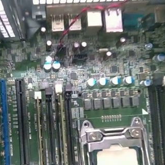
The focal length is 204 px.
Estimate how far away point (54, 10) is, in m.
0.20
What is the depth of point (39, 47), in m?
0.22
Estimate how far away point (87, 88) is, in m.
0.22
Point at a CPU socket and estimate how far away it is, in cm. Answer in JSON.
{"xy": [118, 159], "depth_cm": 21.3}
